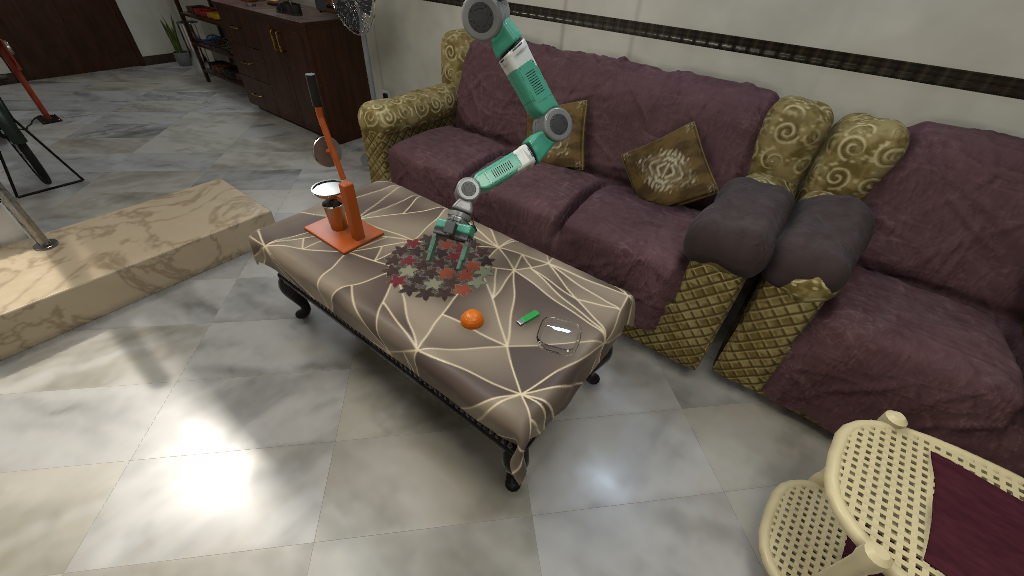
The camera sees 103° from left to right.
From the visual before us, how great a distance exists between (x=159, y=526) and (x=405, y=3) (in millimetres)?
2832

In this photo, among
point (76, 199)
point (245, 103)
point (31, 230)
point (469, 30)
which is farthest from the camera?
point (245, 103)

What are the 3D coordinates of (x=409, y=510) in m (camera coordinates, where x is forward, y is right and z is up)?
(1.173, -0.296, -0.642)

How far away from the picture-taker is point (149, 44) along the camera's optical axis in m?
4.473

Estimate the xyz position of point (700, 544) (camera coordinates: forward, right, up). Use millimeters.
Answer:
(1141, 528, -719)

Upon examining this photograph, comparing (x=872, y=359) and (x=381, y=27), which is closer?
(x=872, y=359)

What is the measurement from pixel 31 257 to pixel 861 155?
3.194 metres

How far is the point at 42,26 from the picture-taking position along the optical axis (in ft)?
12.603

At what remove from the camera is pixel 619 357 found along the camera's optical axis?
164.3cm

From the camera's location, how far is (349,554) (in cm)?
108.4

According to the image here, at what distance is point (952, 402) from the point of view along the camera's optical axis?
3.618 feet

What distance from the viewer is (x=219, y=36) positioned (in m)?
3.930

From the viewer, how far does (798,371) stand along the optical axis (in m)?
1.315

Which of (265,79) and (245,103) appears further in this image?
(245,103)

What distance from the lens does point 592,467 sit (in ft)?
4.245

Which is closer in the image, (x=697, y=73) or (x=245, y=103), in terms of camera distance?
(x=697, y=73)

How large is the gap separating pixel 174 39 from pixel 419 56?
3.699 meters

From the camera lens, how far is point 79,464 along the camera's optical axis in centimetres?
122.9

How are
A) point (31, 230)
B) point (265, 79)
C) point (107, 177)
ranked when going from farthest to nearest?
point (265, 79), point (107, 177), point (31, 230)

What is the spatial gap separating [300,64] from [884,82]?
319.8cm

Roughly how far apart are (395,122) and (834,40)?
5.986 feet

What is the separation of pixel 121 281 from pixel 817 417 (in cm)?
269.3

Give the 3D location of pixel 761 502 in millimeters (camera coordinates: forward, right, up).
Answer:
(1235, 757, -651)
